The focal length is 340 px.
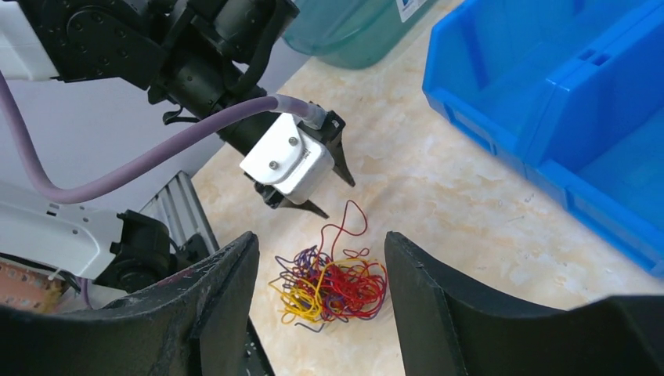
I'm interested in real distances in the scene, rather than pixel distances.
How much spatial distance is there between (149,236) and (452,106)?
0.376 meters

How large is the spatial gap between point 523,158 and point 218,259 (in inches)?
10.58

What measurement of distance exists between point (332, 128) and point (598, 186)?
23.7 centimetres

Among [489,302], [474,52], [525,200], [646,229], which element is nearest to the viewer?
[489,302]

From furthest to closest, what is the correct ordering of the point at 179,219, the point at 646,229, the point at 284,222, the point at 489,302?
1. the point at 179,219
2. the point at 284,222
3. the point at 646,229
4. the point at 489,302

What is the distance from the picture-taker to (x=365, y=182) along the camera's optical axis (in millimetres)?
435

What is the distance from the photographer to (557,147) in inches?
10.50

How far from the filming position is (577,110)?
0.806 ft

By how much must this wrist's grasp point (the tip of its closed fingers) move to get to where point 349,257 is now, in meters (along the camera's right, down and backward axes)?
(0.024, 0.056, -0.240)

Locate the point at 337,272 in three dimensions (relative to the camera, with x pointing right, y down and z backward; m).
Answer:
(0.005, 0.078, -0.324)

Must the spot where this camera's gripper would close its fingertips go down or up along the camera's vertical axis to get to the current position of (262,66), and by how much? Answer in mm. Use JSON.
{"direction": "up", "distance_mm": 120}

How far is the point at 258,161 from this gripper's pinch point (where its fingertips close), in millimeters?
96

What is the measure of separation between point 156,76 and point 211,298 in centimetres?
22.0

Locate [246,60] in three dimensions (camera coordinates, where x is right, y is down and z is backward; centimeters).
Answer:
(-6.9, -10.3, -26.9)

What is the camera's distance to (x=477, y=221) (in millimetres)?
334

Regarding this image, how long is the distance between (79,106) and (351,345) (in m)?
0.578

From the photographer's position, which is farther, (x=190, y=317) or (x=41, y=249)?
(x=41, y=249)

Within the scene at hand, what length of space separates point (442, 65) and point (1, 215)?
1.462 ft

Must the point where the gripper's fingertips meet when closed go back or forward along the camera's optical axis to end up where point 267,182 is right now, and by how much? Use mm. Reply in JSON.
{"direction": "forward", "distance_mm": 71}

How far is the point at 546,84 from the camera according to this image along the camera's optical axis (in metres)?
0.245

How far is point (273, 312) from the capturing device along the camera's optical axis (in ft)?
1.330

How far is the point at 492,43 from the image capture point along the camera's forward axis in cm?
37.2

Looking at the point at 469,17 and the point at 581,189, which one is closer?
the point at 581,189

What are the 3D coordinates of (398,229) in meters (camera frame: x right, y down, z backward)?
(0.074, 0.044, -0.375)

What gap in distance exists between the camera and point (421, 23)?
0.544m

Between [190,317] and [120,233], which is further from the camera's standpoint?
[120,233]

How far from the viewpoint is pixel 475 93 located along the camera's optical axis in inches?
16.03
